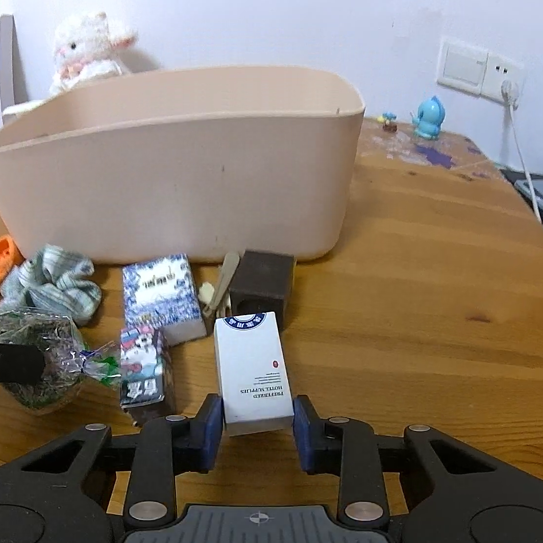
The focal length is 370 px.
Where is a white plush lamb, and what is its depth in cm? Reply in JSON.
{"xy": [87, 50], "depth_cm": 40.7}
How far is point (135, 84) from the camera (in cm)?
32.0
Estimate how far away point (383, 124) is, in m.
0.503
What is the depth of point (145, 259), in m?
0.264
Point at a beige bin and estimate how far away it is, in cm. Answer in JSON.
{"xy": [210, 162], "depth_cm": 19.7}
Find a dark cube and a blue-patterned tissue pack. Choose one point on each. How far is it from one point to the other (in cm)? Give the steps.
Dark cube: pixel (261, 284), depth ≈ 21.4 cm
Blue-patterned tissue pack: pixel (158, 288), depth ≈ 22.6 cm
Difference across the image ≈ 6.5 cm
Depth difference = 22.6 − 21.4 = 1.2 cm
Straight-line distance = √(difference across the image² + depth difference²) = √(6.5² + 1.2²) = 6.6 cm
